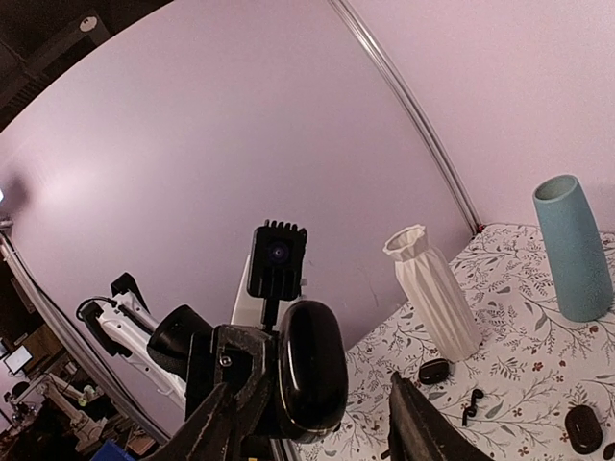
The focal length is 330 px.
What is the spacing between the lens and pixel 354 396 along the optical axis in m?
0.57

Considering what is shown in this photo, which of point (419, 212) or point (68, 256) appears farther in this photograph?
point (419, 212)

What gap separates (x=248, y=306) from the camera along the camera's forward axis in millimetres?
219

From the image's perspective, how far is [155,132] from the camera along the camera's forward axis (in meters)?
0.65

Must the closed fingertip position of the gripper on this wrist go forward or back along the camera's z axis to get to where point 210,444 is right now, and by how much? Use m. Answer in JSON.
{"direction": "back", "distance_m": 0.028}

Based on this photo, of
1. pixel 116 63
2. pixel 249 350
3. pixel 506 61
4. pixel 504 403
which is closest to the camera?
pixel 249 350

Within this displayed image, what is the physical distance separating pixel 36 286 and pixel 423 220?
99.2 centimetres

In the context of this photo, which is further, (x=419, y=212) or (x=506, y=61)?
(x=419, y=212)

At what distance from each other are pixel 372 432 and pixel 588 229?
44.6 cm

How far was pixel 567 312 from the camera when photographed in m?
0.38

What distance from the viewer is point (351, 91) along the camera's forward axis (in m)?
0.76

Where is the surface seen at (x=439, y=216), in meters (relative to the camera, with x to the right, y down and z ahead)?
(0.353, -0.032, 0.838)

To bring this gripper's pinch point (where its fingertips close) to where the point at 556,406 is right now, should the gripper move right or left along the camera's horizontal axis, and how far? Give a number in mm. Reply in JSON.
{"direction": "right", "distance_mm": 317}

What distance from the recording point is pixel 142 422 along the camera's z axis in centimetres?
65.7

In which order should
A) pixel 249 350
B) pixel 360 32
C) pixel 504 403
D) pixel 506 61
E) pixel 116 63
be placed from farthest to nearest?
pixel 360 32, pixel 116 63, pixel 506 61, pixel 504 403, pixel 249 350

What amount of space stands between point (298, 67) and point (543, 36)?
538mm

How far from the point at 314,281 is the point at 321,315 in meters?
0.65

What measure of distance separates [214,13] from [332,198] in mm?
542

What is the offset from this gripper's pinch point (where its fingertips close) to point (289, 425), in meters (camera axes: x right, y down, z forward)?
(-0.008, 0.014, 0.003)

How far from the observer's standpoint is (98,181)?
0.62 metres

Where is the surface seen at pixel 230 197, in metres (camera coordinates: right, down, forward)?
(-0.172, -0.068, 0.701)

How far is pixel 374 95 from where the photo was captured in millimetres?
772

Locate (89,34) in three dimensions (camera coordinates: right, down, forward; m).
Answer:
(-1.729, -1.535, 1.870)

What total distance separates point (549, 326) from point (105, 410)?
1538 millimetres

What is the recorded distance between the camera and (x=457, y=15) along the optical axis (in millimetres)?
488

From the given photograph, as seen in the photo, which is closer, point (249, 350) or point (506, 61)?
point (249, 350)

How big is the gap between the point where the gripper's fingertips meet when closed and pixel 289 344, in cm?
2.2
